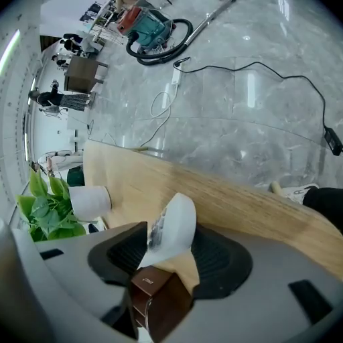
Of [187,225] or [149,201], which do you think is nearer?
[187,225]

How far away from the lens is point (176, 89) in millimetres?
567

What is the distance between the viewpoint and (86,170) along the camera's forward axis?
424mm

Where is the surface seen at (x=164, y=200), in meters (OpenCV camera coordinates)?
(-0.009, 0.037, 0.125)

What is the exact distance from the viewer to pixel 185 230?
73 mm

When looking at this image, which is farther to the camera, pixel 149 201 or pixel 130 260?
pixel 149 201

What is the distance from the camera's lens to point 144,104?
0.756m

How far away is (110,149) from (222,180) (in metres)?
0.227

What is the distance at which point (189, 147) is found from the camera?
579mm

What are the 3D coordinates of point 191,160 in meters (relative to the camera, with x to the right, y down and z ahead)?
(0.115, -0.064, 0.583)

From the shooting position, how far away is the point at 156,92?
2.165 feet

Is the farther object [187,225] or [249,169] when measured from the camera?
[249,169]

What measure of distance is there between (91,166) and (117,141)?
2.953 ft

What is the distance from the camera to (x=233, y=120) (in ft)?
1.368

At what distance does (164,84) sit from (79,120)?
302.3 cm

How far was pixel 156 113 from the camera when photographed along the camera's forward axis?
692 mm

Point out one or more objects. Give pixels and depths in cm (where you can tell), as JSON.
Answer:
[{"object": "brown block", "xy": [155, 297]}, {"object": "white remote control", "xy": [171, 228], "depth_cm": 7.6}]

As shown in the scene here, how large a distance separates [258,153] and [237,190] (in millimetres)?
461
